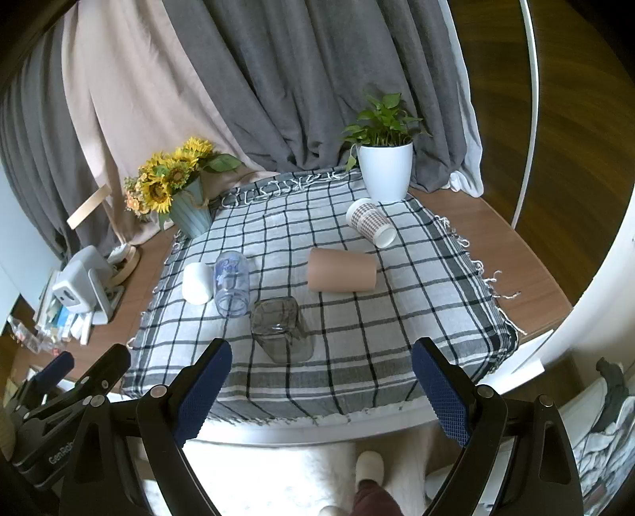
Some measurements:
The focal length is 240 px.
nearer the camera? the paper cup at (370, 227) or the tan cup at (342, 270)
Options: the tan cup | the paper cup
=> the tan cup
Can u tell how long the paper cup at (370, 227) is
Options: 18.5 cm | 11.0 cm | 6.5 cm | 3.9 cm
=> 11.0 cm
At what distance from the camera does the white cup at (197, 283) appear?
Options: 85.7 cm | 42.2 cm | 20.8 cm | 174.0 cm
=> 42.2 cm
